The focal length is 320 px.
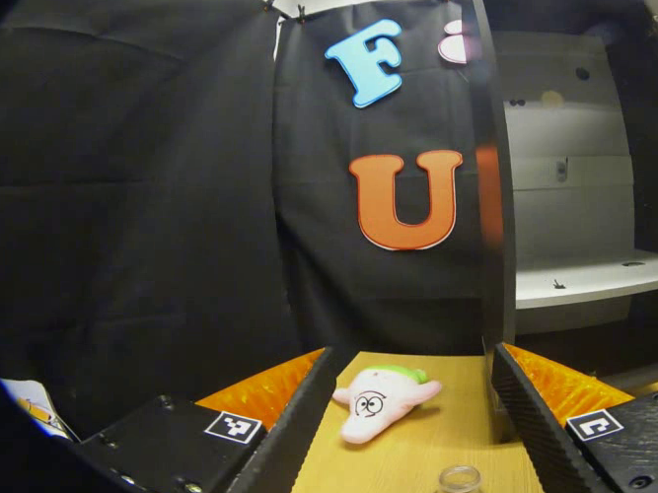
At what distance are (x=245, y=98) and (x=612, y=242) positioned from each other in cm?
101.5

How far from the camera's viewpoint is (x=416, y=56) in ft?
2.494

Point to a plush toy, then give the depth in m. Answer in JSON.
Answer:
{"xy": [384, 402], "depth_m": 0.496}

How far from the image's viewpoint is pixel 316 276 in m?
0.928

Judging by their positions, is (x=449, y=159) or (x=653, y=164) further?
(x=449, y=159)

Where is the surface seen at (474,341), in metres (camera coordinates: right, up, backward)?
(0.367, -0.301, -0.745)

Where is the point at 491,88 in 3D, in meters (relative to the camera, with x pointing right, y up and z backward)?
(0.177, 0.208, -0.284)

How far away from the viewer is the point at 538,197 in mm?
510

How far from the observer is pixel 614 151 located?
1.388 ft

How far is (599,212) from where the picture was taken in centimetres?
45.9

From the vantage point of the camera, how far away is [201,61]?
2.176 ft

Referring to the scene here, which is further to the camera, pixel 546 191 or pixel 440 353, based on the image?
pixel 440 353

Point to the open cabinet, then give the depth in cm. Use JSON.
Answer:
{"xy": [611, 277], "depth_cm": 31.2}

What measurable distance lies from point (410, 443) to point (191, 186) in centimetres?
77.1

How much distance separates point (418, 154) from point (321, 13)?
2.369 feet

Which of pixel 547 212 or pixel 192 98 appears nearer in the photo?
pixel 547 212

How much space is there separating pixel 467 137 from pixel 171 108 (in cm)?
77.1

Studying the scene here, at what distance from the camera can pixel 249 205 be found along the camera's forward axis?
0.838 metres

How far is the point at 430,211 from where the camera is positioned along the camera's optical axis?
29.96 inches
